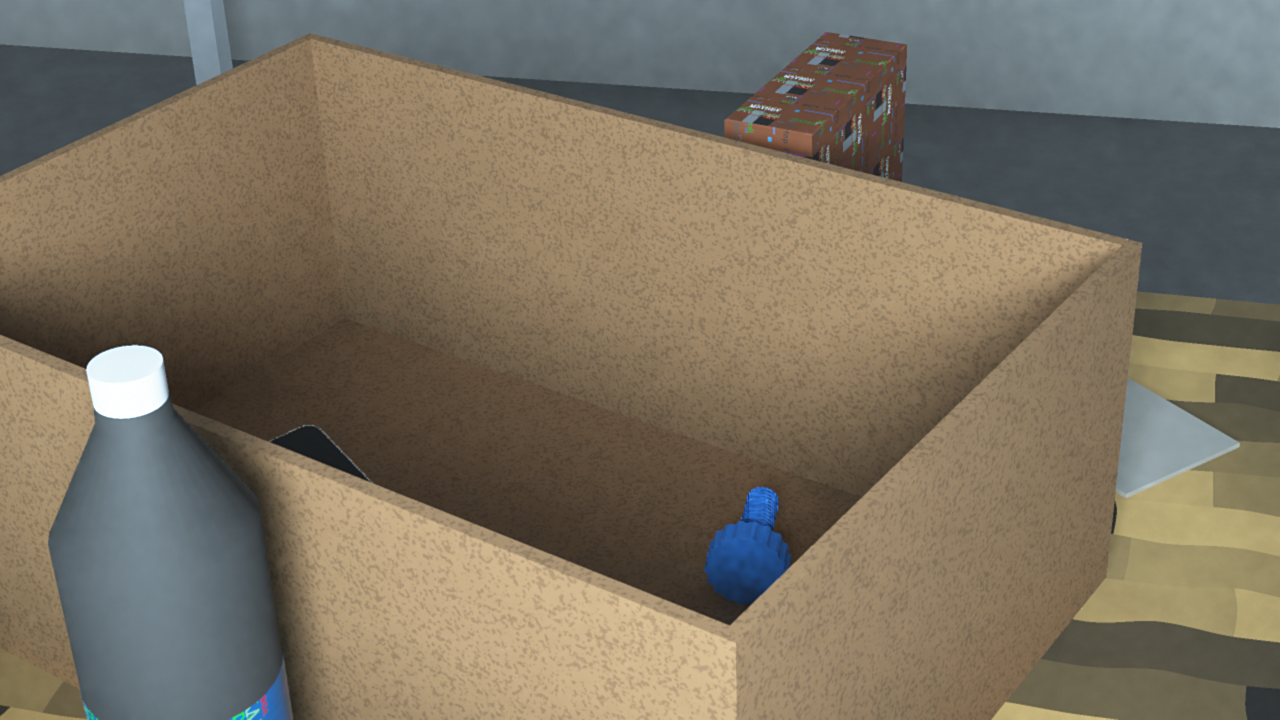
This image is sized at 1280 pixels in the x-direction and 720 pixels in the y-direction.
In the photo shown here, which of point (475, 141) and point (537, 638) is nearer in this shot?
point (537, 638)

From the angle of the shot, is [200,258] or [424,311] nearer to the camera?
[200,258]

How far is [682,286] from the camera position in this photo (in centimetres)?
125.6

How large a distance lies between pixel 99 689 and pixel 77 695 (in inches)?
11.23

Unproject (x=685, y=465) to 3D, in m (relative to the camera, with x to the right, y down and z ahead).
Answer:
(0.029, 0.068, 1.283)

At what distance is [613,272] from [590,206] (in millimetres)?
46

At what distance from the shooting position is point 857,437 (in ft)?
4.023

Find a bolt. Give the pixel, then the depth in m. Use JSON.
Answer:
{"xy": [748, 551], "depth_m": 1.135}

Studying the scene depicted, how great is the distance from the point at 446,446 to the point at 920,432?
31.7cm

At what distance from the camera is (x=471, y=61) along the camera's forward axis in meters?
3.772

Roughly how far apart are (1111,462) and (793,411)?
0.698ft

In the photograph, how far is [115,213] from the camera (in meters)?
1.252

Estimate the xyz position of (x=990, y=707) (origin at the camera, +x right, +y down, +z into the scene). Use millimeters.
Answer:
(186, 184, 1061)

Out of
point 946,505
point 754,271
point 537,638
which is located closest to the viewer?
point 537,638

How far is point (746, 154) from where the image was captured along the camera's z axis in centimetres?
118.0

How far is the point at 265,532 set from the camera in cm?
93.8

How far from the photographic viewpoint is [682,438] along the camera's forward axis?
4.299ft

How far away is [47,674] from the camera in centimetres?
112.6
